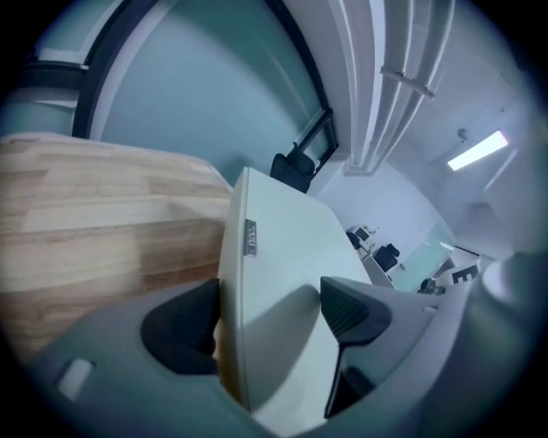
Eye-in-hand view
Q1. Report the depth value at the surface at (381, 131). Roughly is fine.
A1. Approximately 110 centimeters.

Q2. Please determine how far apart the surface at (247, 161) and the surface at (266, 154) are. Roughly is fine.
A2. Approximately 23 centimeters.

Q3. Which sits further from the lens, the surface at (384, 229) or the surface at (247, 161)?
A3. The surface at (384, 229).

